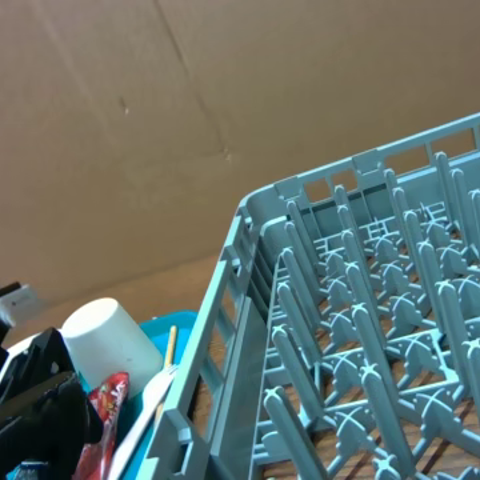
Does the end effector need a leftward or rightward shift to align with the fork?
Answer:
Left
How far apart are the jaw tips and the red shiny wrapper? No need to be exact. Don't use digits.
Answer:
Thirty-four centimetres
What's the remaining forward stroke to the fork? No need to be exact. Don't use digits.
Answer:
Twenty-three centimetres
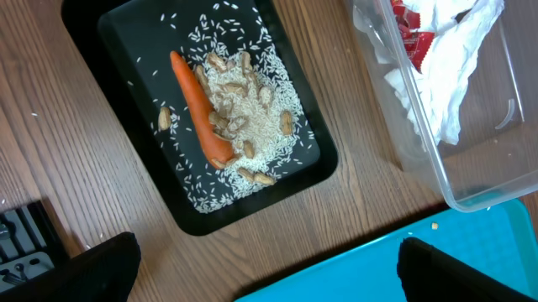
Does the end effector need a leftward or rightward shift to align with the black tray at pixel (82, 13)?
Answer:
Left
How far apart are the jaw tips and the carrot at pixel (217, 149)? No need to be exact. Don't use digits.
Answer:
Twenty-two centimetres
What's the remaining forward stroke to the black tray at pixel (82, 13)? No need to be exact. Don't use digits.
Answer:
Twenty-five centimetres
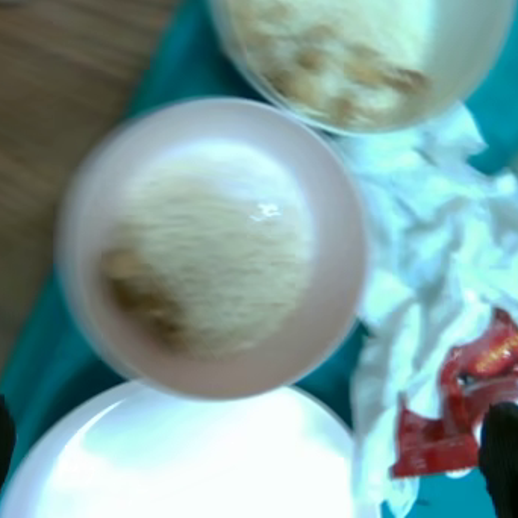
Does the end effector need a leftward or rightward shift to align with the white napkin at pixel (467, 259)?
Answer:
Right
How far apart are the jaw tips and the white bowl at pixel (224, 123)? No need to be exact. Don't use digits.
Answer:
Thirteen centimetres
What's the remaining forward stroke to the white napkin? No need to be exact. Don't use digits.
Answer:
Twelve centimetres
